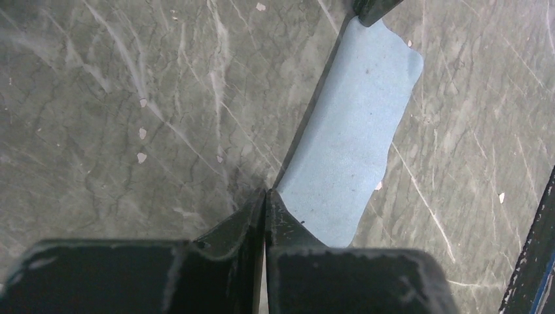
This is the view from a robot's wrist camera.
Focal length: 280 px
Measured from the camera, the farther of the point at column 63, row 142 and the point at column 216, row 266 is the point at column 63, row 142.
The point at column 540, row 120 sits 27.7 cm from the camera.
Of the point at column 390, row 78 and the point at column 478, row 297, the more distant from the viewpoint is the point at column 478, row 297.
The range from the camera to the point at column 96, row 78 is 11.5 cm.
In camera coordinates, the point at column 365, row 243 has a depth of 19.2 cm.
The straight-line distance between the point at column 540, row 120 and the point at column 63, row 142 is 38.6 cm.
